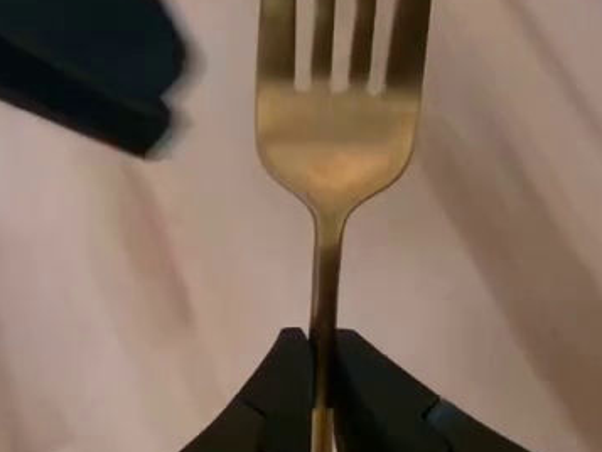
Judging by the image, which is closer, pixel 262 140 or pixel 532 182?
pixel 262 140

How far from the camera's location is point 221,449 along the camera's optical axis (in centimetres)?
5.9

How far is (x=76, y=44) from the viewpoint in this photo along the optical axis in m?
0.076

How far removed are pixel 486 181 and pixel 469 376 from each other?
6.4cm

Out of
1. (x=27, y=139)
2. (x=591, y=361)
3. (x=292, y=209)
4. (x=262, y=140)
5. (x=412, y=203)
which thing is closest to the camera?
(x=262, y=140)

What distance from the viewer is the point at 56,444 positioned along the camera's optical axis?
260mm

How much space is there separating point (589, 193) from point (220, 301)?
0.458 feet

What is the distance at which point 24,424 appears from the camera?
0.897ft

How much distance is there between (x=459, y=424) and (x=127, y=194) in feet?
0.725

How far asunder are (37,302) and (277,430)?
0.256 meters

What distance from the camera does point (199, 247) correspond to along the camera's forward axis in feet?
0.770

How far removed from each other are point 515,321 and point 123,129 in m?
0.131

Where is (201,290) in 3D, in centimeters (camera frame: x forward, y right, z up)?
(23.1, -4.3, -2.8)

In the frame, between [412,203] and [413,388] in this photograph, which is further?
[412,203]

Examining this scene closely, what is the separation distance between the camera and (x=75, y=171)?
280mm

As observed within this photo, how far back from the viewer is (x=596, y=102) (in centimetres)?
17.1

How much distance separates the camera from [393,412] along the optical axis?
72 millimetres

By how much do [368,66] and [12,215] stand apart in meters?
0.268

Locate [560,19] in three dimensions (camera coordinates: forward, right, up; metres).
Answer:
(0.179, 0.082, 0.065)

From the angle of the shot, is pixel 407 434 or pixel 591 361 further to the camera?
pixel 591 361

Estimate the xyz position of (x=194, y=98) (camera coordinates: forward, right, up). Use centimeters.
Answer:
(24.7, -4.8, 5.7)

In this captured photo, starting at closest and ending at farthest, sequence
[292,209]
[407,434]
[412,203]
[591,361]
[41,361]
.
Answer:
1. [407,434]
2. [591,361]
3. [412,203]
4. [292,209]
5. [41,361]

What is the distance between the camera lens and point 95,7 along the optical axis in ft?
0.254
